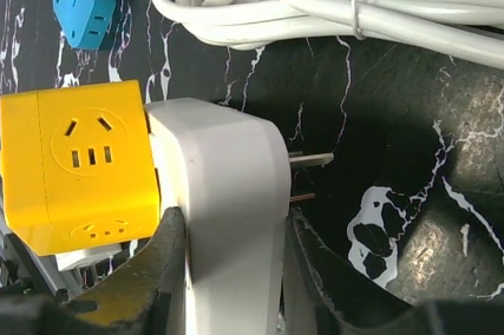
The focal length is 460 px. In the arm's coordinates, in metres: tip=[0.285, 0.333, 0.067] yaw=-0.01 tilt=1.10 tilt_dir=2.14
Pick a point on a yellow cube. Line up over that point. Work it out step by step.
Yellow cube: at (78, 171)
Going straight down, the gripper lands at: (345, 204)
Error right in the picture ≈ -0.059 m
Error up in the picture ≈ 0.014 m
Picture right, in the arm's axes = (cos(yaw), sin(yaw)) = (cos(-0.01), sin(-0.01)) = (1.000, -0.010)
Picture up, in the arm's axes = (-sin(yaw), cos(yaw)) = (0.010, 1.000)
Move = error right * picture right + error up * picture up = -0.059 * (1.000, -0.010) + 0.014 * (0.010, 1.000) = (-0.059, 0.015) m
Goal = tip + move = (0.285, 0.333) + (-0.059, 0.015) = (0.226, 0.348) m
Length of the move = sqrt((-0.059)^2 + 0.015^2) = 0.061 m
Lined up already (within 0.02 m)? 0.061 >= 0.02, so no
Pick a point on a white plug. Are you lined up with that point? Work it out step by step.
White plug: at (222, 159)
Going straight down, the gripper lands at: (345, 204)
Error right in the picture ≈ 0.010 m (as if seen from straight overhead; perspective puts the point's pixel left of the landing spot)
Error up in the picture ≈ 0.019 m
Picture right, in the arm's axes = (cos(yaw), sin(yaw)) = (cos(-0.01), sin(-0.01)) = (1.000, -0.010)
Picture up, in the arm's axes = (-sin(yaw), cos(yaw)) = (0.010, 1.000)
Move = error right * picture right + error up * picture up = 0.010 * (1.000, -0.010) + 0.019 * (0.010, 1.000) = (0.010, 0.019) m
Goal = tip + move = (0.285, 0.333) + (0.010, 0.019) = (0.295, 0.352) m
Length of the move = sqrt(0.010^2 + 0.019^2) = 0.021 m
Lined up (within 0.02 m)? 0.021 >= 0.02, so no
